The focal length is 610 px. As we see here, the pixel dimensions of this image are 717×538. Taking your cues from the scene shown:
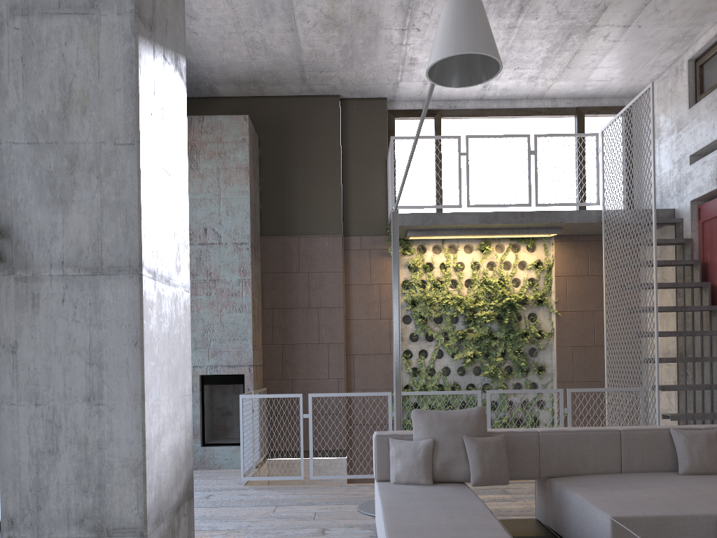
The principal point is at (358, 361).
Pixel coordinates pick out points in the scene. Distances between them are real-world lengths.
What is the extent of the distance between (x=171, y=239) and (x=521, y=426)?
24.6 feet

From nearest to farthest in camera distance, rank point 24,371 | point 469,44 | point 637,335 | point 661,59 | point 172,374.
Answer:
1. point 24,371
2. point 172,374
3. point 469,44
4. point 637,335
5. point 661,59

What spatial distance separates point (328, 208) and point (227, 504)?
4583 millimetres

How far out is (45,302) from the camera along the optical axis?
1.70 m

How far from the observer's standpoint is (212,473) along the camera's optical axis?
760 cm

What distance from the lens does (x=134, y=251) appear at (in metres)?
1.71

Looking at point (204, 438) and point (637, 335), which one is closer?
point (637, 335)

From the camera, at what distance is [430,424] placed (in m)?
4.49

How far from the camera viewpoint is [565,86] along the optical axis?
8560 millimetres

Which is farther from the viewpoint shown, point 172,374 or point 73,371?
point 172,374

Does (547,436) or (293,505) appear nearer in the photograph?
(547,436)

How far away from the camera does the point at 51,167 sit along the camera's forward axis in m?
1.70

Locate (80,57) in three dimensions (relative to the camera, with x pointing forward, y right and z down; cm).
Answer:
(170, -77, -84)

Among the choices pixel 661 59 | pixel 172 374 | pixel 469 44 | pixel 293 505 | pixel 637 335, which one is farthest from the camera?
pixel 661 59

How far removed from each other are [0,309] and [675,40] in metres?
8.29

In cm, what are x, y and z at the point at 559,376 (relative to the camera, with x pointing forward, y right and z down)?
(876, 287, 21)

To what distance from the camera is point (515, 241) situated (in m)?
8.94

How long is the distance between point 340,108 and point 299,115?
0.61 metres

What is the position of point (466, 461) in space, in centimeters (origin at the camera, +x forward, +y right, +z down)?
(443, 78, 72)

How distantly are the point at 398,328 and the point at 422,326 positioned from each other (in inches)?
133

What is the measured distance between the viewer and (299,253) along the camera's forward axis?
866cm

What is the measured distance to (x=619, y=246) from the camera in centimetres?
775

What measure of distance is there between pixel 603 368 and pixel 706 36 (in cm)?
425
